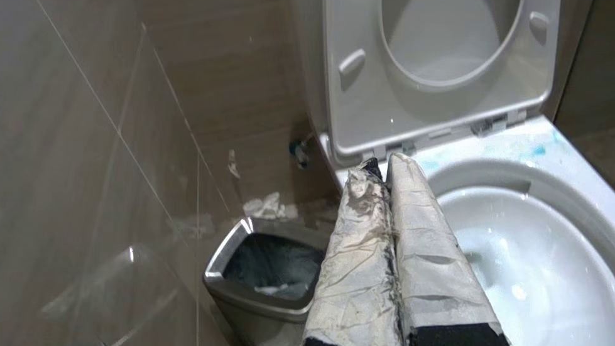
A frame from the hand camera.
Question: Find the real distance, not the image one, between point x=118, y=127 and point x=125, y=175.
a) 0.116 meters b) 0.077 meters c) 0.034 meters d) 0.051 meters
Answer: b)

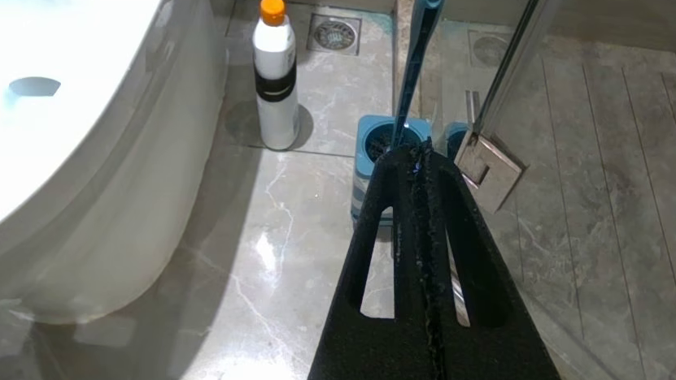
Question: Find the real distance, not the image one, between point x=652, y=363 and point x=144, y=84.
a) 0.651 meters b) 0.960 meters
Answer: a)

